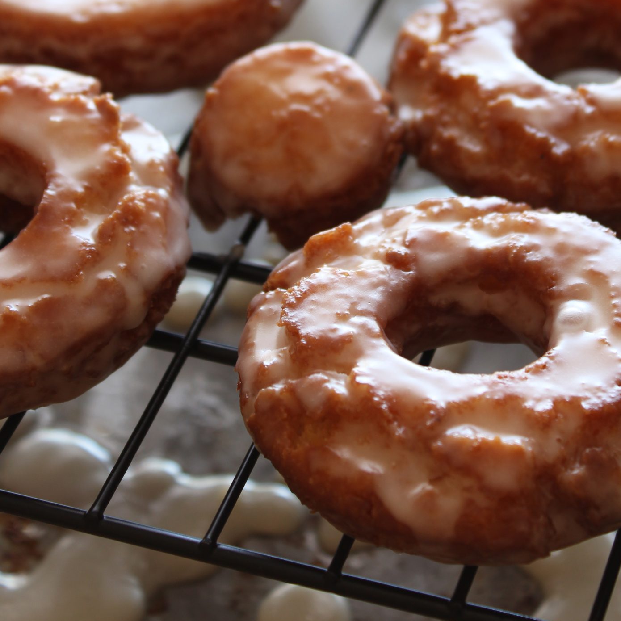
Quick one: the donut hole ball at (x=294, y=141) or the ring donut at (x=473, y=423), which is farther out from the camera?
the donut hole ball
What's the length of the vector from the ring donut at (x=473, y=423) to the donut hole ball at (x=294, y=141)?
approx. 0.075 meters
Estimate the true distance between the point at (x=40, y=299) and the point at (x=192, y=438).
approx. 0.094 meters
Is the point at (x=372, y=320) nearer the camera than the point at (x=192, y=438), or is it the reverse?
the point at (x=372, y=320)
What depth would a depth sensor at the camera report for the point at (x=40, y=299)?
approx. 0.324 meters
